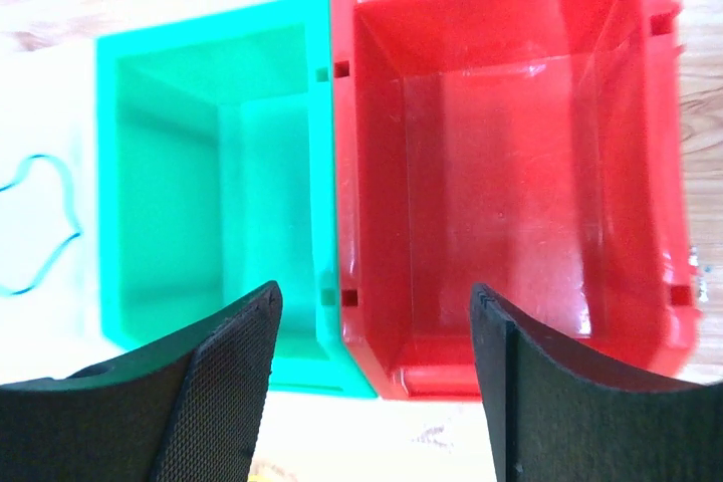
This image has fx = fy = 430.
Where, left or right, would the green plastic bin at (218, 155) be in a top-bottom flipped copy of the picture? left
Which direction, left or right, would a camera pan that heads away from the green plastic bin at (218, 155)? right
